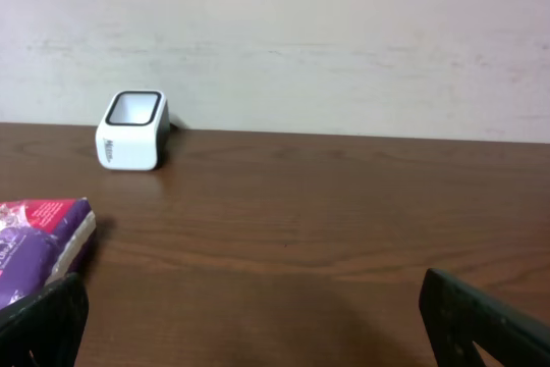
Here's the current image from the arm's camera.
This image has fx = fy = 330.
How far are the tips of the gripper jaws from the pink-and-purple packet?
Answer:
about 257mm
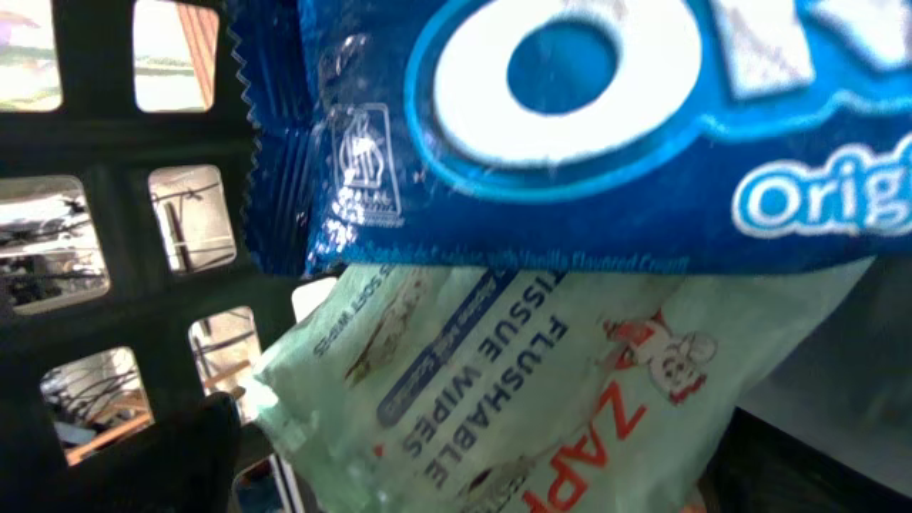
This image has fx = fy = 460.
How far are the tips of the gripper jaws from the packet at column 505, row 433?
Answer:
about 25mm
